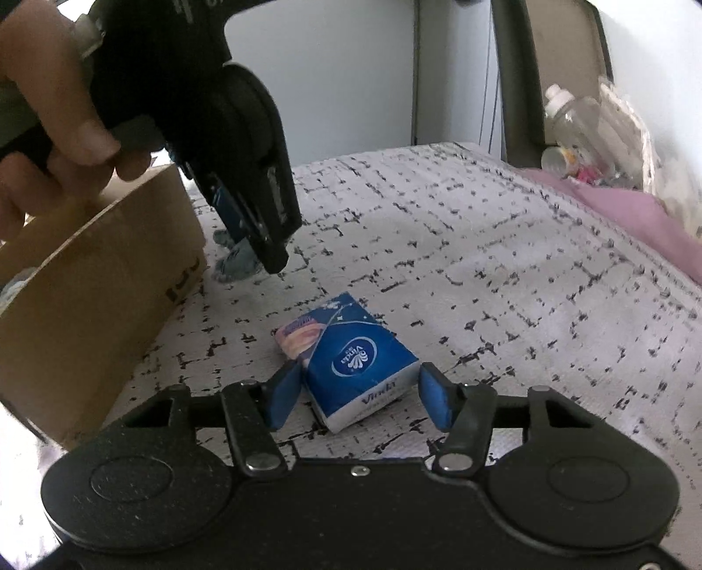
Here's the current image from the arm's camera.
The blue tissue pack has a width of 4 cm.
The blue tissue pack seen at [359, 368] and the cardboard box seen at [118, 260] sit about 16 cm from each other.
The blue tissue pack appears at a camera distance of 13 cm.
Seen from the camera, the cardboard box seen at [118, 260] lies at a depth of 16 cm.
